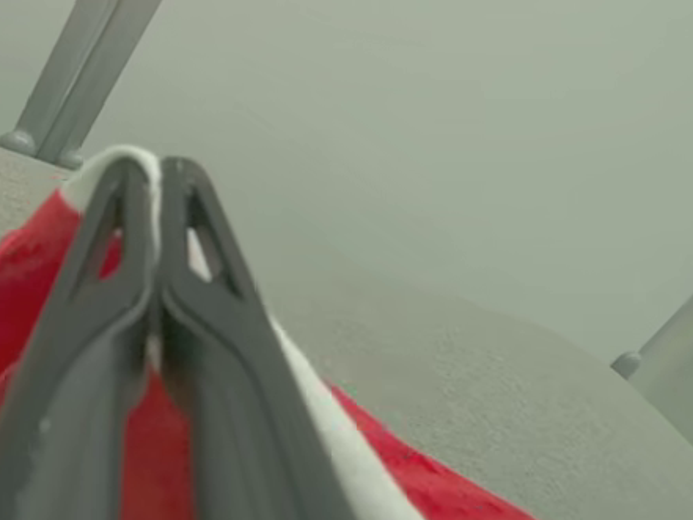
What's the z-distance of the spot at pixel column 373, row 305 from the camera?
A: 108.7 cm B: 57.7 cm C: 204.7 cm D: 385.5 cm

B: 57.7 cm

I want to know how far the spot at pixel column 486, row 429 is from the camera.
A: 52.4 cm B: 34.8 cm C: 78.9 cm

A: 52.4 cm

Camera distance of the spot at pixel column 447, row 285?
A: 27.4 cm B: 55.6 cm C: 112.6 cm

C: 112.6 cm

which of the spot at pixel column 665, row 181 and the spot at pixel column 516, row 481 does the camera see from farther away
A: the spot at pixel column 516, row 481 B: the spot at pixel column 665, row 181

B: the spot at pixel column 665, row 181

